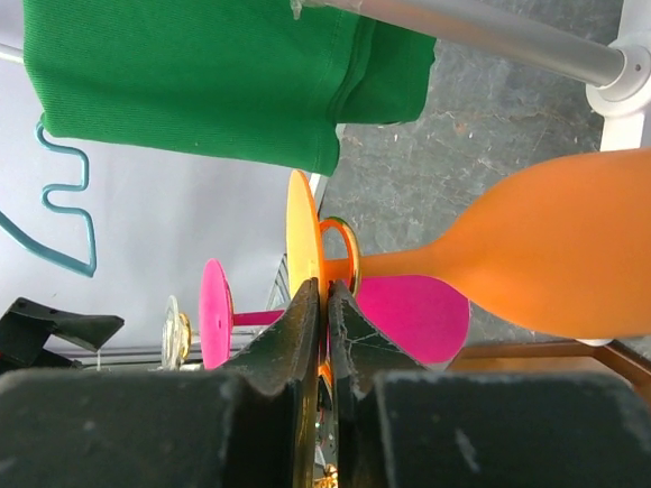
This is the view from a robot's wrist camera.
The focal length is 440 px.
**Can you tell how far the spot at pixel <355, 259> is from the camera? Reply in plain English.**
Depth: 15.1cm.

**Work out how far the spot at pixel <99, 83> is from the camera's viewpoint. Reply in plain English.**
27.5cm.

**For this image, determine the depth of the spot at pixel <445, 297>. Reply in plain English.**
I'd say 29.4cm.

**Quick one: depth of the spot at pixel <566, 265>? Reply in plain English.**
The camera is 15.1cm from the spot at pixel <566, 265>.

